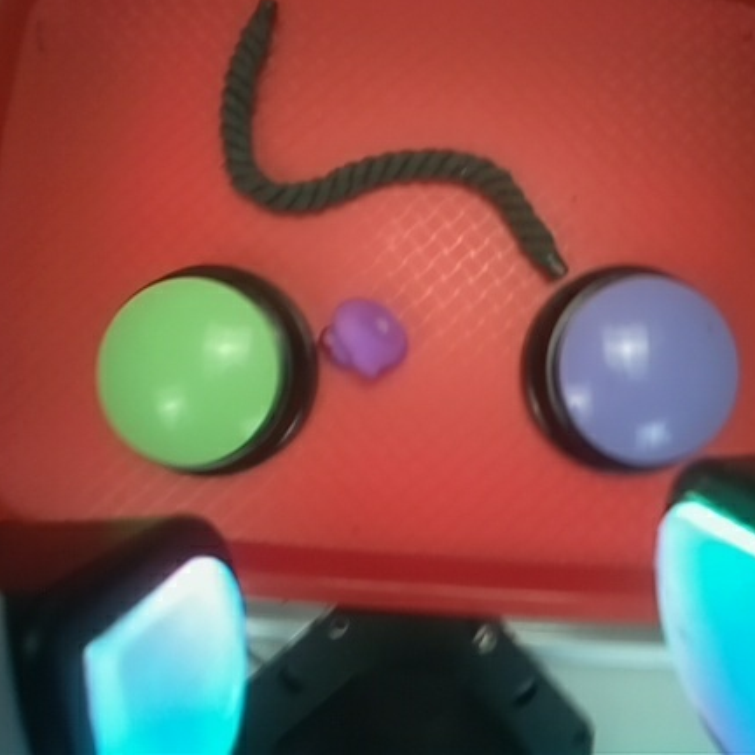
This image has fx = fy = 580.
Camera distance of the green button @ (191, 369) in millimetres? 213 mm
Which is farther out, the red tray @ (661, 86) or the purple-blue domed button @ (630, 357)? the red tray
Do you know how wide the green button @ (191, 369) is in millimetres? 70 mm
how far between the red tray @ (661, 86) and the green button @ (191, 369)
(in millimetres) 242 mm
